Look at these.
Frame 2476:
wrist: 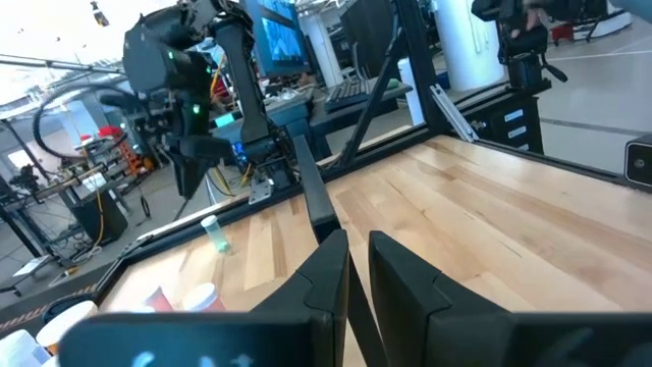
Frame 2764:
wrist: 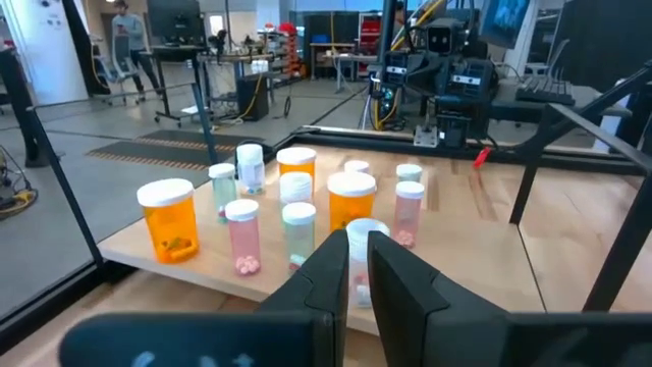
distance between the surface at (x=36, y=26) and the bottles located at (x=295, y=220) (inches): 171.2
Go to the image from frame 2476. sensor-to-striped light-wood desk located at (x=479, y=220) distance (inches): 15.4
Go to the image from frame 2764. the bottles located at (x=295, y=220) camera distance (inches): 11.7
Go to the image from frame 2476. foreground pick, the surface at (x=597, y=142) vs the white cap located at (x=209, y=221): white cap located at (x=209, y=221)
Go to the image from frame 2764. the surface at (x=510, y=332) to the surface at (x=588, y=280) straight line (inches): 14.3
